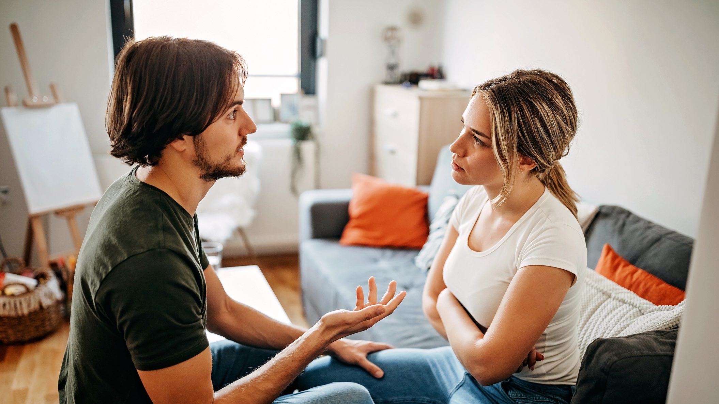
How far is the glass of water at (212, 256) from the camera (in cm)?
214.8
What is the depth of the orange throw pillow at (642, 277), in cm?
148.8
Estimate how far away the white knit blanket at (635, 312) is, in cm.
135.7
